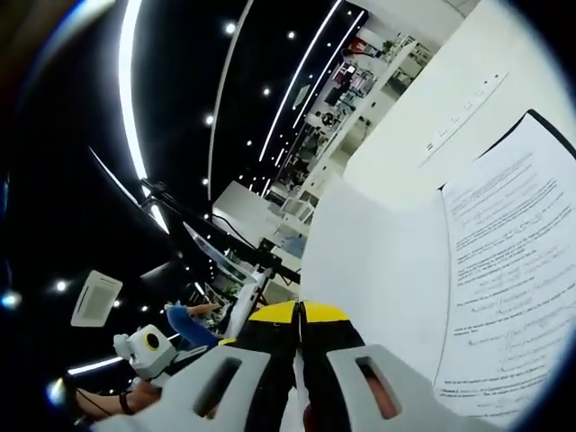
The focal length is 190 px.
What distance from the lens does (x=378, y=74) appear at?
6.936 feet

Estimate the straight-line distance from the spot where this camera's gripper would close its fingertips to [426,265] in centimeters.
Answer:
15.4

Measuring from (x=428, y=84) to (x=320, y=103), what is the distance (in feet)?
18.360

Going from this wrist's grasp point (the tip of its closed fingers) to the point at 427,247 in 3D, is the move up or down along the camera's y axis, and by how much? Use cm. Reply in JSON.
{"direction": "up", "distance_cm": 2.9}

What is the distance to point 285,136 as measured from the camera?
18.059 feet

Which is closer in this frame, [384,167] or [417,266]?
[417,266]

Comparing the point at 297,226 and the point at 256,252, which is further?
the point at 297,226

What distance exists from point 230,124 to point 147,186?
12.052 ft

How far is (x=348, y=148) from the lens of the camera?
292.3 cm

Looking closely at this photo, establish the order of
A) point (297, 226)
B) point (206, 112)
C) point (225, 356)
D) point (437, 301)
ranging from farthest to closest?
point (297, 226)
point (206, 112)
point (437, 301)
point (225, 356)

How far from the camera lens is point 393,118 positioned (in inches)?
23.29

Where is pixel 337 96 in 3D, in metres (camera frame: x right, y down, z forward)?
(1.168, -3.446, 4.406)

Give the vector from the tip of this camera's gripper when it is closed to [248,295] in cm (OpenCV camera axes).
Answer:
(-12.6, 13.7, 33.8)

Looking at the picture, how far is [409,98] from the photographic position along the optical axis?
0.506 metres

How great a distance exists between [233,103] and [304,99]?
9.249ft

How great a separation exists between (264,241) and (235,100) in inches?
127.43

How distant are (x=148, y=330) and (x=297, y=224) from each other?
11.343 ft

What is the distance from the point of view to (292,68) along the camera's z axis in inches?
145.40

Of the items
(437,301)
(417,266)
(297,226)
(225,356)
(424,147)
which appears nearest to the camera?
(225,356)

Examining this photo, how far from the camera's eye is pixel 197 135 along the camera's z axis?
9.194ft

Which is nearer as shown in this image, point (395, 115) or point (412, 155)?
point (412, 155)

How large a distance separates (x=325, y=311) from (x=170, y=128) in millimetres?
3143

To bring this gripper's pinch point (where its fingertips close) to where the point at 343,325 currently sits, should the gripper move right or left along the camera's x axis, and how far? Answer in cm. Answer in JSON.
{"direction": "right", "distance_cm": 2.0}

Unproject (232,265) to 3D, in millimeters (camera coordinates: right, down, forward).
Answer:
(-156, 114, 449)

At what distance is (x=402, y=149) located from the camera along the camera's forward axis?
0.403 metres

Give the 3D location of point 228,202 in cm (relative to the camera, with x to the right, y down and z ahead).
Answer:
(-168.9, -43.9, 458.4)

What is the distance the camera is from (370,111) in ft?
5.874
